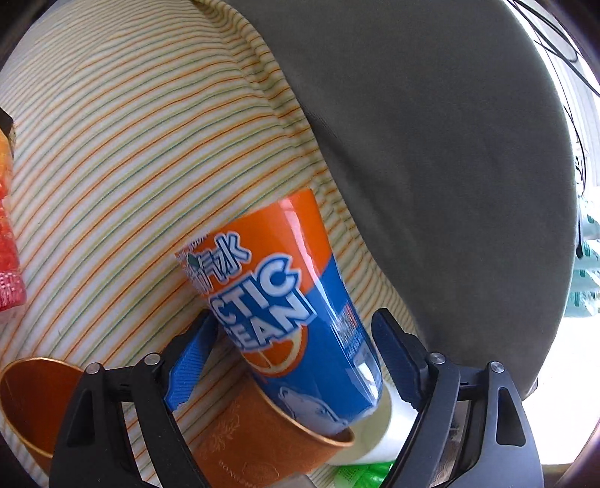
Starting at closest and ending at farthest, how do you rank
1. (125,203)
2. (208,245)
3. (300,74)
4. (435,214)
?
(208,245)
(125,203)
(300,74)
(435,214)

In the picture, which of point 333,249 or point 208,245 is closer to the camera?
point 208,245

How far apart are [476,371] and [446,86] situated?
157mm

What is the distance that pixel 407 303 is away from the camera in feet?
0.805

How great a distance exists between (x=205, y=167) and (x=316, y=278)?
9.2cm

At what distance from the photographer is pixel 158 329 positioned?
0.103 meters

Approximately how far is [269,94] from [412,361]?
0.612ft

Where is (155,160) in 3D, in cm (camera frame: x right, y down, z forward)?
(-7.8, -4.9, 10.4)

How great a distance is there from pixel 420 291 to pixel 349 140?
185mm

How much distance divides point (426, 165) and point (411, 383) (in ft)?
0.486

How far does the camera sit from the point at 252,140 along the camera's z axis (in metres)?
0.137

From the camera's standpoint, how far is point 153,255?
104 mm

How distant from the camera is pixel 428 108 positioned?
11.5cm

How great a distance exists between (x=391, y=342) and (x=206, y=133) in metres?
0.150

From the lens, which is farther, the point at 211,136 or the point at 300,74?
the point at 300,74

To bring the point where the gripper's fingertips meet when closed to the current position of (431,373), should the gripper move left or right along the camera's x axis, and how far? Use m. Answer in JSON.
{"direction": "right", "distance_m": 0.050}

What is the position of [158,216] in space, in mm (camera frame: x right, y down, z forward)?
(-73, -18, 106)

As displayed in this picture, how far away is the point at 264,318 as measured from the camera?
76mm

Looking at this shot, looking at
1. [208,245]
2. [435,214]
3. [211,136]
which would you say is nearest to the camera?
[208,245]

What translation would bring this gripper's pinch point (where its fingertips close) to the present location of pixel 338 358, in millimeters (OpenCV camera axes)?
(17, 8, -48)

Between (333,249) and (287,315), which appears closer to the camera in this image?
(287,315)

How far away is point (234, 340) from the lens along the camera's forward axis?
0.277ft

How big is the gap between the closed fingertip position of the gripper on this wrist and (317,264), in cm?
5.8

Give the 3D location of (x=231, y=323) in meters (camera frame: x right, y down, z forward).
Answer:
(-0.024, 0.028, 0.080)

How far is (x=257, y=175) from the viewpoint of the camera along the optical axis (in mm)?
139

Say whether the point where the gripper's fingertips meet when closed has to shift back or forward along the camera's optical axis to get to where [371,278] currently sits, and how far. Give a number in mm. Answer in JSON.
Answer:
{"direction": "forward", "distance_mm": 67}

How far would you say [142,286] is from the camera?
0.100m
